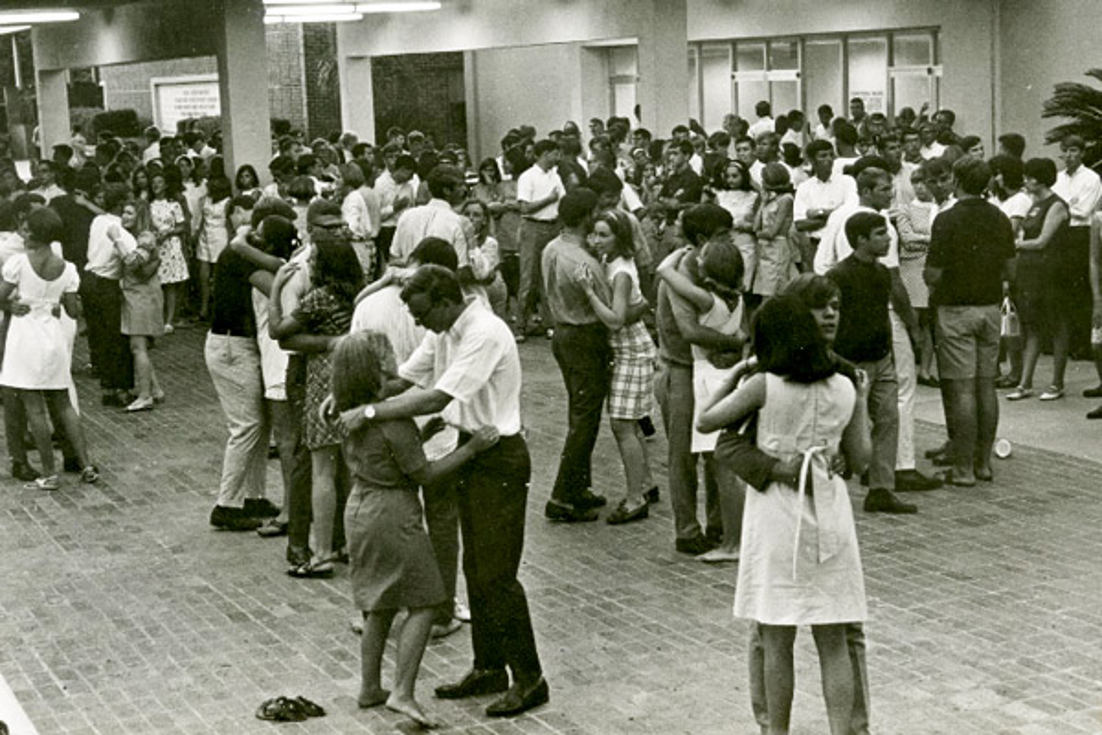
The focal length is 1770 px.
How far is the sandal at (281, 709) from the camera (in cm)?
740.2
